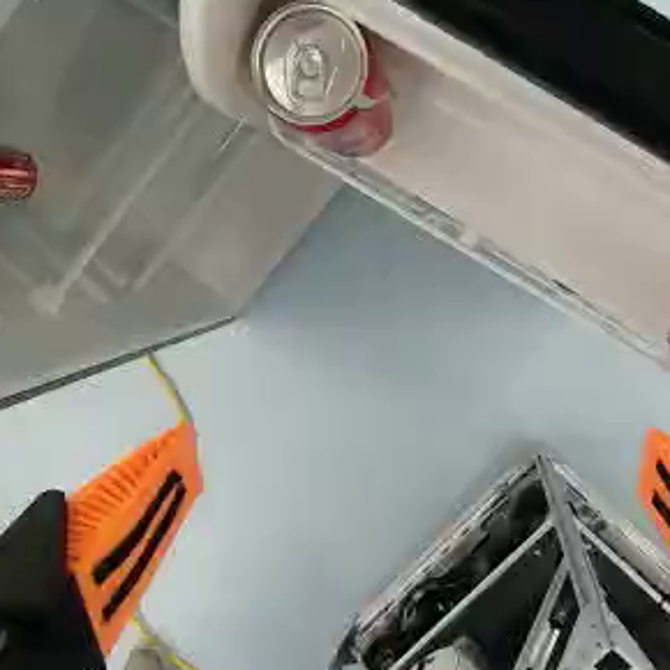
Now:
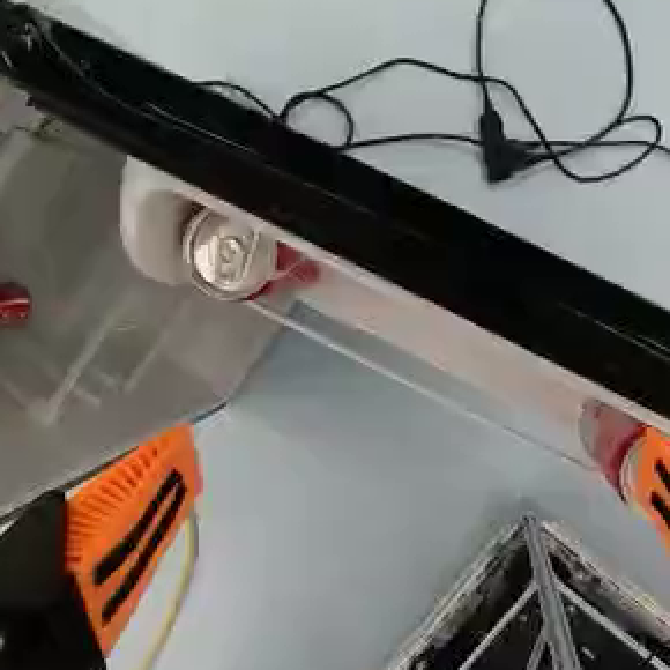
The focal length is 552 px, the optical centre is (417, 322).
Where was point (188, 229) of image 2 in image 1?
[259, 36]
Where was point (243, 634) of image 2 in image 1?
[238, 552]
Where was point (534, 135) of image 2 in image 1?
hidden
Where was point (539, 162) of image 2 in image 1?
hidden
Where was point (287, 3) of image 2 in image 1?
out of view
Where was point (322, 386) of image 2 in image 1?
[336, 309]
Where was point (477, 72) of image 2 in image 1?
out of view
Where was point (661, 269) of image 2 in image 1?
out of view
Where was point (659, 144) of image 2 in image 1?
out of view
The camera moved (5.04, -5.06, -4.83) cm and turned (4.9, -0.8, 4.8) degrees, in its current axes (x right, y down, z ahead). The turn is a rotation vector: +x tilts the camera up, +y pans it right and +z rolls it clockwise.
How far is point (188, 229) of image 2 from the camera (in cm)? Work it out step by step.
Match in image 1: (259, 36)
Lens distortion: small
Without the rotation = (259, 36) rotated by (-4.9, 0.8, -4.8) degrees = (253, 107)
Disparity in y = 107 − 229 = -122 px
Pixels from centre = 107 − 322 = -215 px
Depth = (focal length × move down − pixels from centre × move ahead) / disparity = (552 × (-5.06) − (-215) × (-4.83)) / (-122) = (-2793.12 − 1038.45) / (-122) = -3831.57 / (-122) = 31.4 cm
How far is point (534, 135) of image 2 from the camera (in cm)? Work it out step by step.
Match in image 1: hidden, so can't triangulate
Depth by eye ≈ 99.7 cm
